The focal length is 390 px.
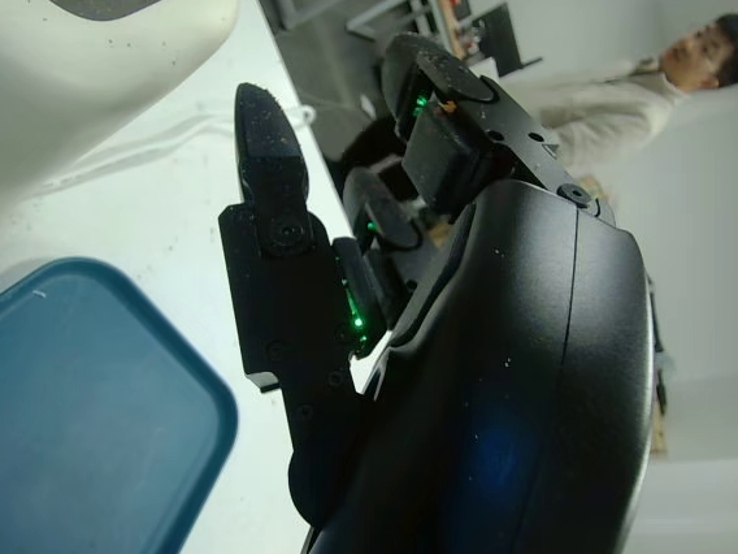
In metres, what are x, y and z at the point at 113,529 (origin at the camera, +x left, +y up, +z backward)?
(0.134, -0.133, -0.205)

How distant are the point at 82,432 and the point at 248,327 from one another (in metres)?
0.192

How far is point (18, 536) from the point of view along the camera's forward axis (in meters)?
0.170

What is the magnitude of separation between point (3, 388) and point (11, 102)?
163mm

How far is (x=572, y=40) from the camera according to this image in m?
3.269

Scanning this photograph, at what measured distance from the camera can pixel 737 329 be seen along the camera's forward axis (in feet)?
9.993

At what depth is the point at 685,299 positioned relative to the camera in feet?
10.219

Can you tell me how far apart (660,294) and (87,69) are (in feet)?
12.915

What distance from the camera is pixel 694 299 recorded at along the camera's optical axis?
10.158 feet

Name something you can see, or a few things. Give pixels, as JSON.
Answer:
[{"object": "person", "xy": [678, 74]}]

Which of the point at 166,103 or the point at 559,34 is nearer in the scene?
the point at 166,103

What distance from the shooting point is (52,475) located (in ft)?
0.614

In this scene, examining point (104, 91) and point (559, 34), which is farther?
point (559, 34)

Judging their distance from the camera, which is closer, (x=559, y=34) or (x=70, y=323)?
(x=70, y=323)

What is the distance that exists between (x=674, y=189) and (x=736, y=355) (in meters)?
1.437

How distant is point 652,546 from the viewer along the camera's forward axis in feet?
10.853

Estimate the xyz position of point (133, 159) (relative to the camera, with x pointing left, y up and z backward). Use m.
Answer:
(0.162, 0.081, -0.268)

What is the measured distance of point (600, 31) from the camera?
10.442 feet
